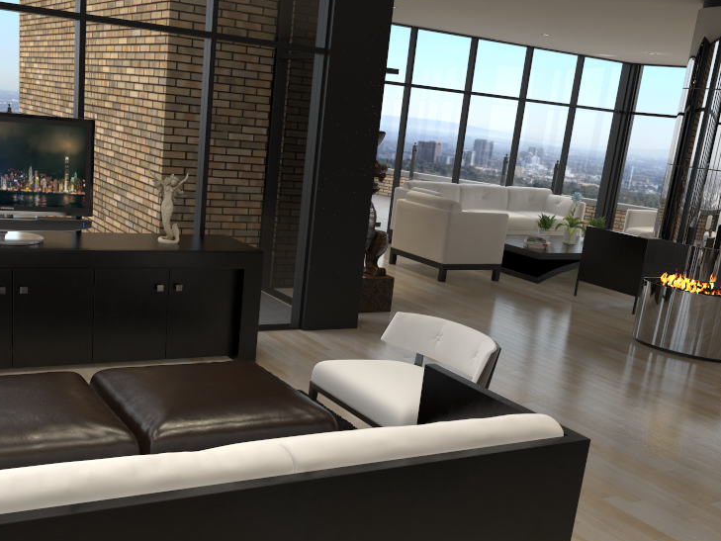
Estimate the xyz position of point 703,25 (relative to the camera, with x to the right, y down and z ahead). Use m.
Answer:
(2.63, -1.86, 7.06)

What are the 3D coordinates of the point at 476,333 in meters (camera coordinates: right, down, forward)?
(0.57, 0.31, 4.30)

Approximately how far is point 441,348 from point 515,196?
8.33 meters

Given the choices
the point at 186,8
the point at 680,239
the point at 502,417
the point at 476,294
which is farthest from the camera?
the point at 476,294

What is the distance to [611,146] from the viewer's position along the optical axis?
45.3ft

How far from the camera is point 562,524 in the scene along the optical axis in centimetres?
272

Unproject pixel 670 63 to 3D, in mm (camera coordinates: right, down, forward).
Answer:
(4417, -2924, 13069)

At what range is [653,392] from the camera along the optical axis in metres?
6.06

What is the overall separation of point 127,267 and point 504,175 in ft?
27.9

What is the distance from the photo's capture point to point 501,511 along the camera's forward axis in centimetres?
256

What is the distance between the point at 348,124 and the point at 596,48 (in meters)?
6.58

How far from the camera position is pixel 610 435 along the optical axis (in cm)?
505

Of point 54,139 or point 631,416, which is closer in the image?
point 54,139

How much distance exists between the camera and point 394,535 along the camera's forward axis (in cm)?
235

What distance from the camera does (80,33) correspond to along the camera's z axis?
5.42 meters

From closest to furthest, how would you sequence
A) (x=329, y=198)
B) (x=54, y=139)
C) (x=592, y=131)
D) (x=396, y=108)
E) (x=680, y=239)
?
(x=54, y=139)
(x=329, y=198)
(x=680, y=239)
(x=396, y=108)
(x=592, y=131)

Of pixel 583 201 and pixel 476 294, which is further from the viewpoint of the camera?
pixel 583 201

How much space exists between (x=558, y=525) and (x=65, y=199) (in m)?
3.59

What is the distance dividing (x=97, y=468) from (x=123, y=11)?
14.0 feet

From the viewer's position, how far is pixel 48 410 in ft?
10.3

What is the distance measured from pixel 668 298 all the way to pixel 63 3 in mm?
5018

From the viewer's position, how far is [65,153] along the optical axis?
509 centimetres

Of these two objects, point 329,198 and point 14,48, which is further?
point 329,198
